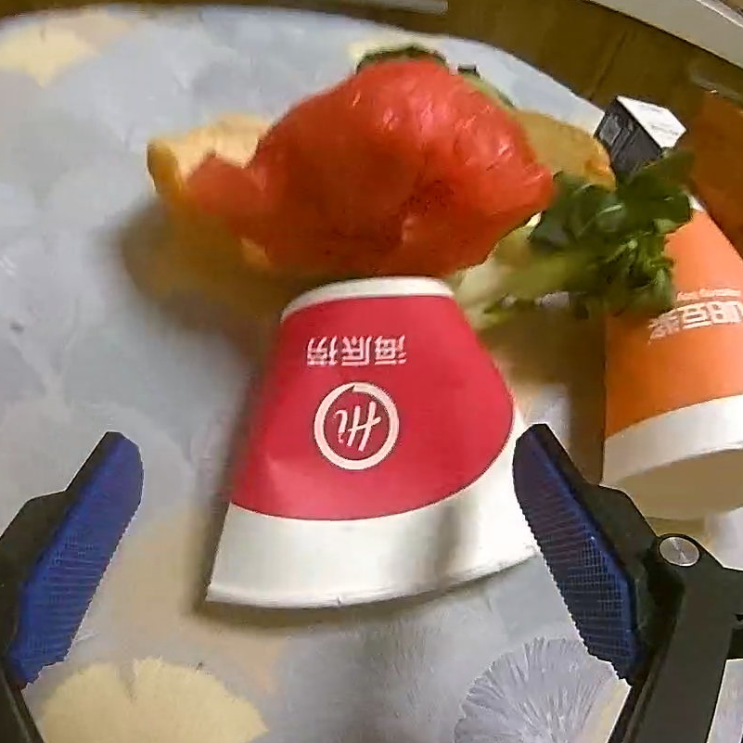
### Cutting the print down the middle and keeping only the left piece, would you still have most of the orange cup at x=710, y=361?
a. yes
b. no
b.

### Viewing this image upside down (turned, not mirrored), which side of the orange cup at x=710, y=361 is the red paper cup at x=371, y=446 on, right or left?
a. left
b. right
b.

